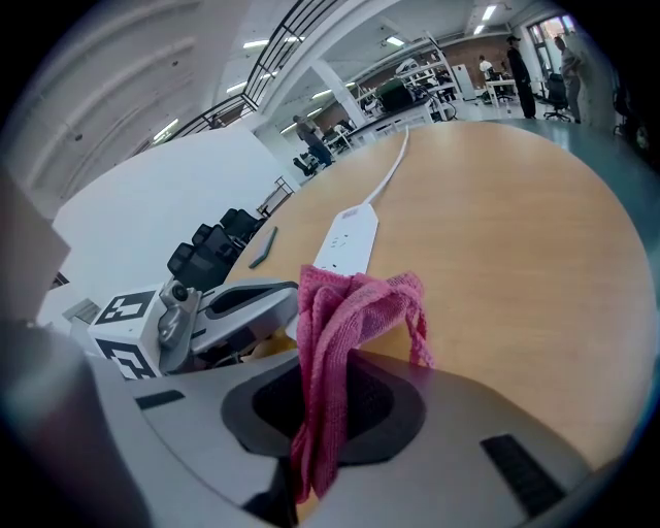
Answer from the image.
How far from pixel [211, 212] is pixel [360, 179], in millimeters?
approximately 2682 mm
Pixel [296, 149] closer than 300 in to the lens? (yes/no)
yes
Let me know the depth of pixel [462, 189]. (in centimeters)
approximately 15.3 cm
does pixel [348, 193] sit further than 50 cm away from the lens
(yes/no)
no
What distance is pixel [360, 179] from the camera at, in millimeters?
approximately 358 mm
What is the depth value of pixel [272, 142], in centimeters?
approximately 429.3 cm
